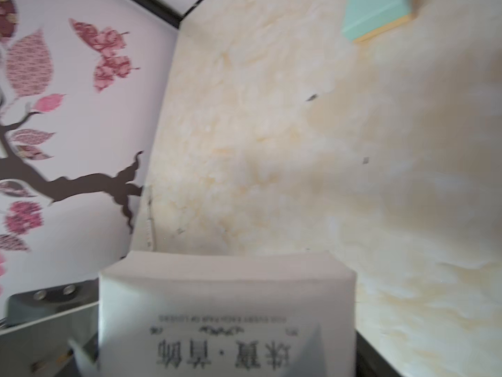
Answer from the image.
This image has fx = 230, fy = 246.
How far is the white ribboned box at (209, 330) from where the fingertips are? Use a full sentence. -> The distance from the fingertips to the white ribboned box is 0.035 m.
